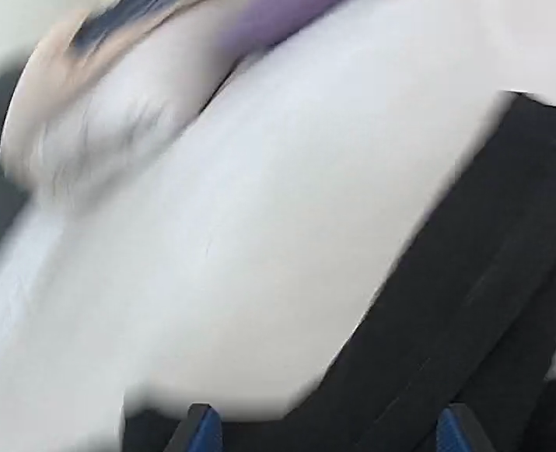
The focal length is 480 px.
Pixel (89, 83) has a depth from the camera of 1.100 m.
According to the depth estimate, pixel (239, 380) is 0.352 m from the camera.
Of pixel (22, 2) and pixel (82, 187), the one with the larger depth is pixel (22, 2).
